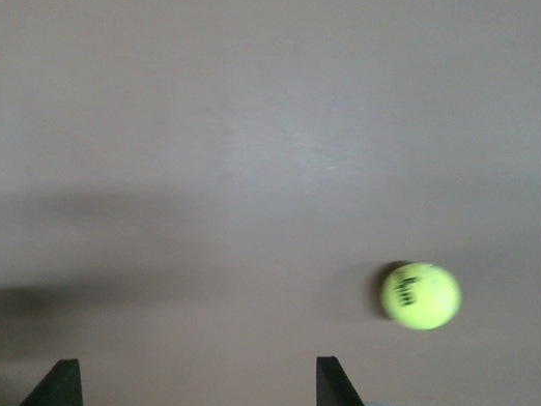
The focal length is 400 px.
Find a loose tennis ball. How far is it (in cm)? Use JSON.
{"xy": [420, 295], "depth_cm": 38.7}
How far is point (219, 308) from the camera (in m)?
0.426
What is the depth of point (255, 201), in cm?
41.8
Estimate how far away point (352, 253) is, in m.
0.435
